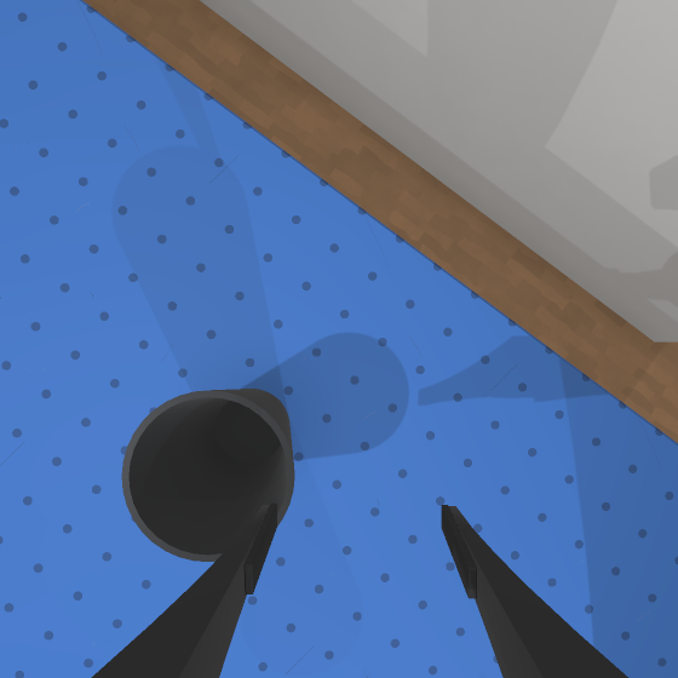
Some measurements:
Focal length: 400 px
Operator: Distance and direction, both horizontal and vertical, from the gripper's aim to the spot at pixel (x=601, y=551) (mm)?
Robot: You'd go 166 millimeters right and 88 millimeters down.
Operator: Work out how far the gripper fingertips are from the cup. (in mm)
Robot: Approximately 119 millimeters.
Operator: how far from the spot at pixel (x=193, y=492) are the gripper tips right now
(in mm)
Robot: My estimate: 103 millimeters.
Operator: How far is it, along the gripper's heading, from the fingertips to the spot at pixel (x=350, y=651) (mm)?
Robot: 105 millimeters in the pointing direction.
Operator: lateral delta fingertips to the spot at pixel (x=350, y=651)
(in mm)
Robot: Roughly 4 millimeters left.
